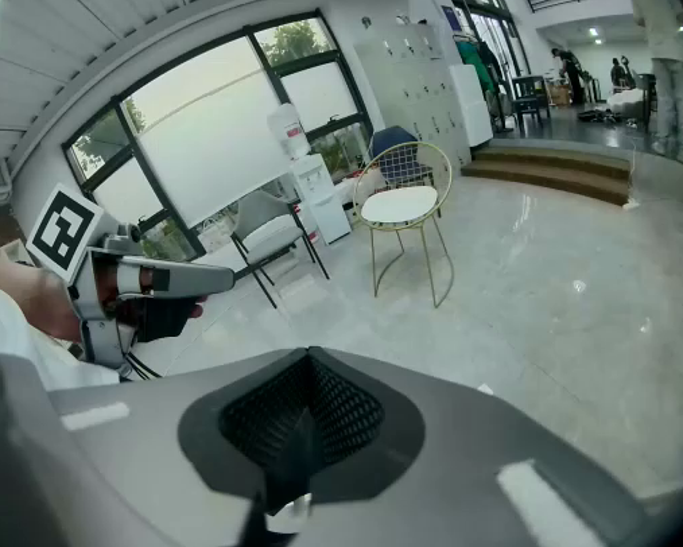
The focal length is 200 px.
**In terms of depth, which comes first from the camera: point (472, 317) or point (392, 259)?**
point (472, 317)

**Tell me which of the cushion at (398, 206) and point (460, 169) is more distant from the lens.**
point (460, 169)

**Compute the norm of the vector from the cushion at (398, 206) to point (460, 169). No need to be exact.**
1.8 metres

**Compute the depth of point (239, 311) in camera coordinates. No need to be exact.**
1.6 metres

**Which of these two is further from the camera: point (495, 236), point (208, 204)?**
point (208, 204)

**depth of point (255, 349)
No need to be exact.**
1.2 metres

